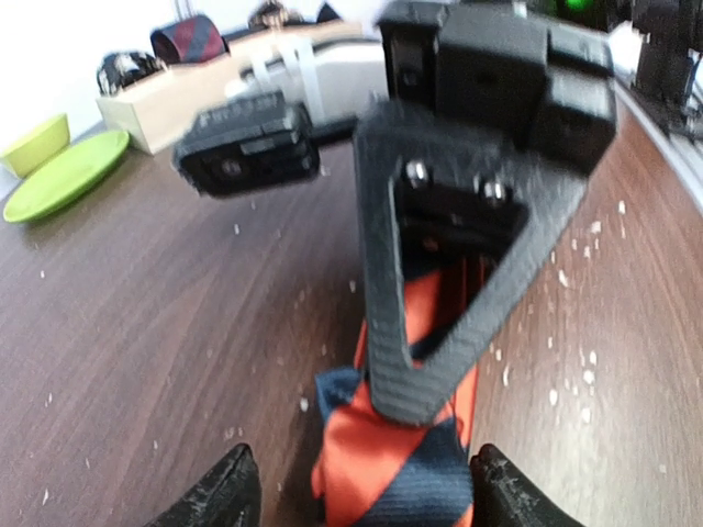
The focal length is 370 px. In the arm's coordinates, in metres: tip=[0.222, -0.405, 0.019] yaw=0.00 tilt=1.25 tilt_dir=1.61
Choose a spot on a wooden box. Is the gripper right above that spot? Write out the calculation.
Wooden box: at (157, 109)
Where the gripper would land: (364, 466)
Offset right in the picture ≈ -0.182 m
Offset up in the picture ≈ 0.265 m
Picture right, in the arm's axes = (cos(yaw), sin(yaw)) = (cos(0.00), sin(0.00)) = (1.000, 0.000)
Picture up, in the arm's axes = (-sin(yaw), cos(yaw)) = (0.000, 1.000)
Move = offset right * picture right + offset up * picture up = -0.182 * (1.000, 0.000) + 0.265 * (0.000, 1.000) = (-0.182, 0.265) m
Target = tip + move = (0.222, -0.405) + (-0.182, 0.265) = (0.040, -0.140) m
Length of the move = sqrt((-0.182)^2 + 0.265^2) = 0.321 m
Lined up (within 0.02 m)? 0.321 >= 0.02, so no
